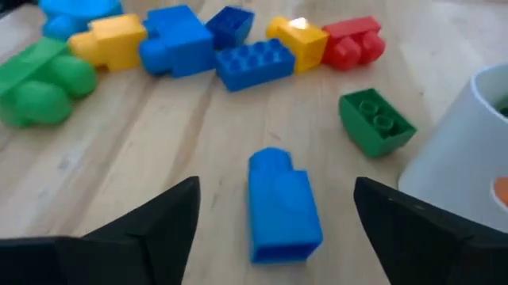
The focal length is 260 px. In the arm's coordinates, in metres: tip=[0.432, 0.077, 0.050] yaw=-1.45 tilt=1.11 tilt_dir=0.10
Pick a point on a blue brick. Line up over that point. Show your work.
Blue brick: pixel (282, 207)
Going straight down, the gripper lands at: (275, 210)
Error right in the picture ≈ 0.004 m
Error up in the picture ≈ 0.002 m
Picture right, in the arm's axes = (cos(yaw), sin(yaw)) = (cos(-1.45), sin(-1.45)) = (0.121, -0.993)
Picture up, in the arm's axes = (-sin(yaw), cos(yaw)) = (0.993, 0.121)
Move = error right × picture right + error up × picture up = 0.004 × (0.121, -0.993) + 0.002 × (0.993, 0.121) = (0.002, -0.004) m
New position = tip + move = (0.432, 0.077) + (0.002, -0.004) = (0.434, 0.073) m
Length of the move = √(0.002² + (-0.004)²) = 0.004 m
Already lined up (within 0.02 m)? 0.004 < 0.02, so yes
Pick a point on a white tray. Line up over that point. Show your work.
White tray: pixel (468, 158)
Going straight down, the gripper lands at: (275, 210)
Error right in the picture ≈ 0.084 m
Error up in the picture ≈ 0.013 m
Picture right, in the arm's axes = (cos(yaw), sin(yaw)) = (cos(-1.45), sin(-1.45)) = (0.121, -0.993)
Picture up, in the arm's axes = (-sin(yaw), cos(yaw)) = (0.993, 0.121)
Move = error right × picture right + error up × picture up = 0.084 × (0.121, -0.993) + 0.013 × (0.993, 0.121) = (0.023, -0.082) m
New position = tip + move = (0.432, 0.077) + (0.023, -0.082) = (0.455, -0.005) m
Length of the move = √(0.023² + (-0.082)²) = 0.085 m
Already lined up (within 0.02 m)? 0.085 ≥ 0.02, so no
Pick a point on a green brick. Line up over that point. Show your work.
Green brick: pixel (375, 119)
Going straight down, the gripper lands at: (275, 210)
Error right in the picture ≈ 0.076 m
Error up in the picture ≈ 0.076 m
Picture right, in the arm's axes = (cos(yaw), sin(yaw)) = (cos(-1.45), sin(-1.45)) = (0.121, -0.993)
Picture up, in the arm's axes = (-sin(yaw), cos(yaw)) = (0.993, 0.121)
Move = error right × picture right + error up × picture up = 0.076 × (0.121, -0.993) + 0.076 × (0.993, 0.121) = (0.085, -0.066) m
New position = tip + move = (0.432, 0.077) + (0.085, -0.066) = (0.517, 0.011) m
Length of the move = √(0.085² + (-0.066)²) = 0.108 m
Already lined up (within 0.02 m)? 0.108 ≥ 0.02, so no
